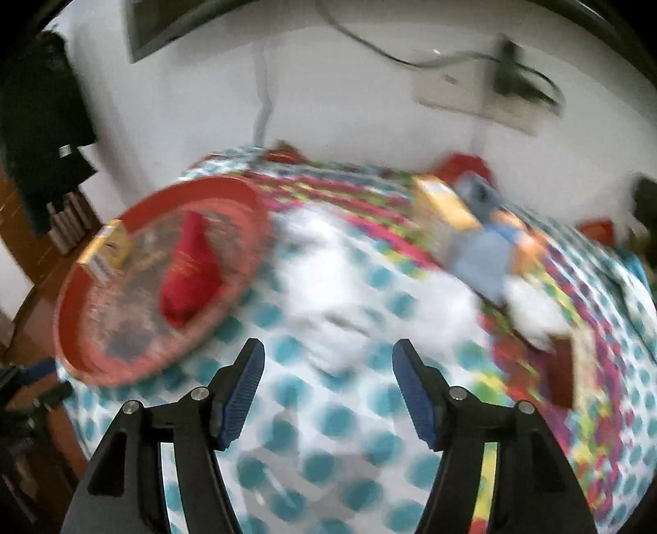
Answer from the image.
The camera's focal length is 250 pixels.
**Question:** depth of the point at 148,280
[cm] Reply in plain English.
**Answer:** Looks like 24.9 cm.

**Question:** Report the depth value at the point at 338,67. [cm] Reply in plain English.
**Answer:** 26.8 cm, roughly.

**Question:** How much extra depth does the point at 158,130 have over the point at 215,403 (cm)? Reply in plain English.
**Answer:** 42.4 cm farther.

